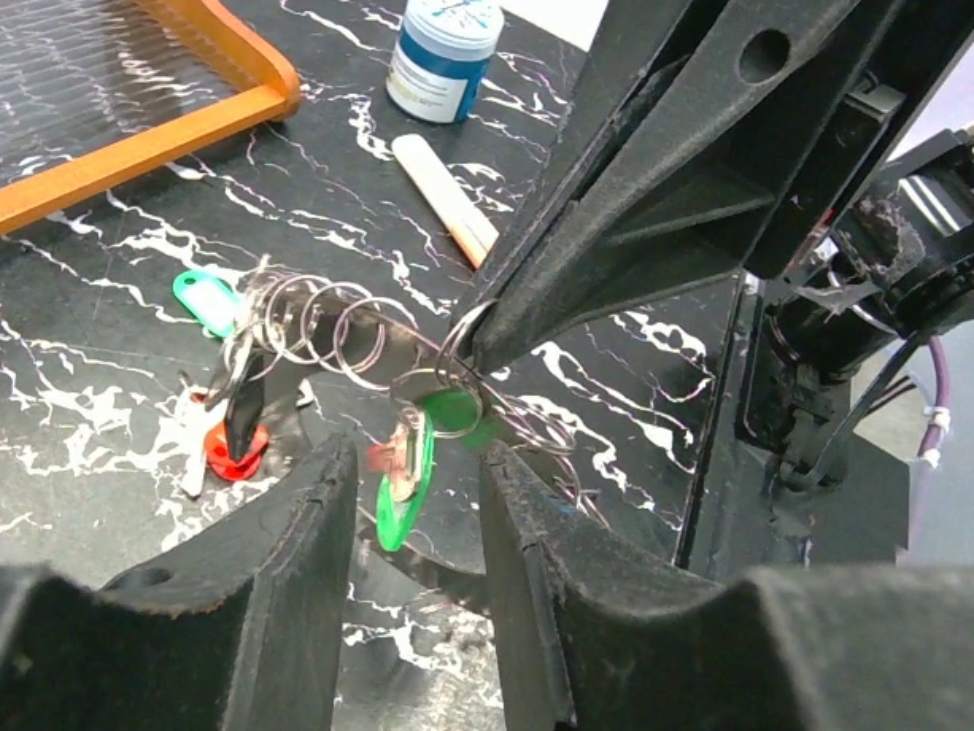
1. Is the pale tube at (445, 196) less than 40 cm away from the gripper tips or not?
Yes
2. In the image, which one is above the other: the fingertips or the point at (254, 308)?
The point at (254, 308)
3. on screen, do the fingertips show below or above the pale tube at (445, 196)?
Below
